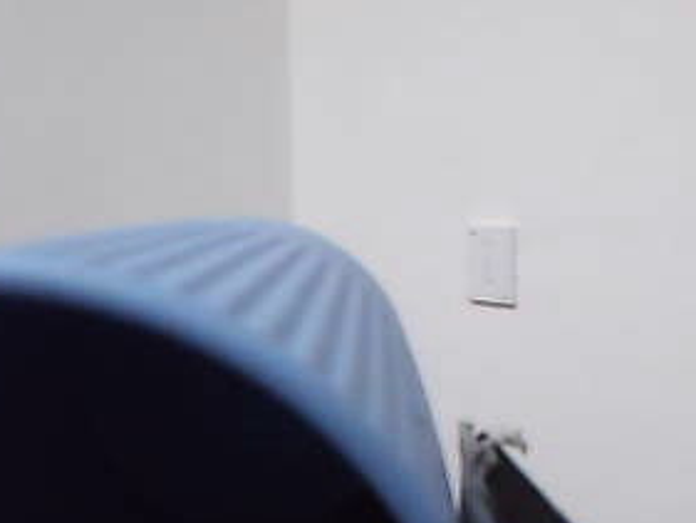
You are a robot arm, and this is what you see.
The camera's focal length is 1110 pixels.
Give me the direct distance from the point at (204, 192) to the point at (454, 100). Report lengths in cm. Approximately 34.6 cm
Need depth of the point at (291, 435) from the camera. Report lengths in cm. Approximately 19.7 cm
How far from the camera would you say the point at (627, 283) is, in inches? Approximately 41.1 in
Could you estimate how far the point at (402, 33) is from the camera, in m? Approximately 1.286 m
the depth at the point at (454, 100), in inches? Approximately 48.3 in
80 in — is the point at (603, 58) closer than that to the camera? Yes
